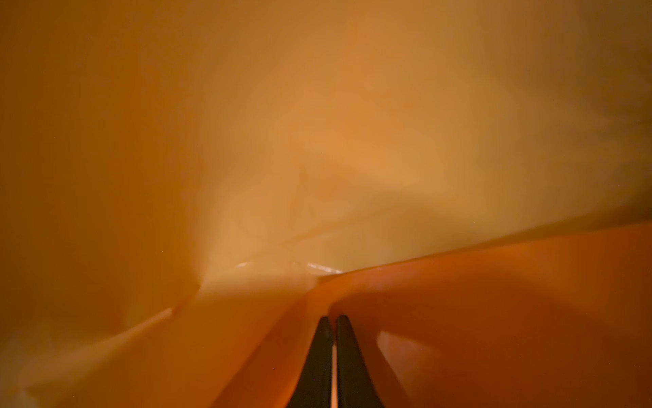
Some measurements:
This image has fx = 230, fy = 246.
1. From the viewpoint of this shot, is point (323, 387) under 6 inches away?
yes
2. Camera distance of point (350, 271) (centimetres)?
roughly 11.1 centimetres
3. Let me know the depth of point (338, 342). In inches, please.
roughly 3.0 inches
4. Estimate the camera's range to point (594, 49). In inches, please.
roughly 2.5 inches
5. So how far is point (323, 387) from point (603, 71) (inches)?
roughly 4.4 inches
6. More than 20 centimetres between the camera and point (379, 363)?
no
